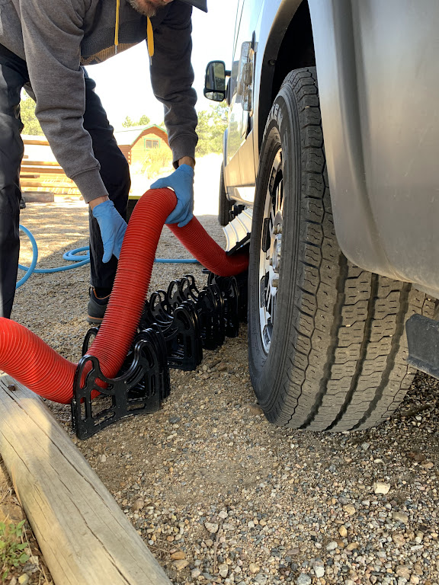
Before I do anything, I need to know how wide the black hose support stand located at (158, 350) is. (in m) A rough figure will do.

Approx. 0.20 m.

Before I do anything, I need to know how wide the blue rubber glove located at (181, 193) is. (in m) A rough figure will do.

Approx. 0.13 m.

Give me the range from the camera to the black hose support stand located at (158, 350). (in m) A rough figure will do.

Approx. 1.81 m.

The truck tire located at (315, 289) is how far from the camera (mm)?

Approx. 1414 mm.

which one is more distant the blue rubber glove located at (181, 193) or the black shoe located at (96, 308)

The black shoe.

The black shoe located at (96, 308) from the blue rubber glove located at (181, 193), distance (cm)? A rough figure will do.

Approx. 59 cm.

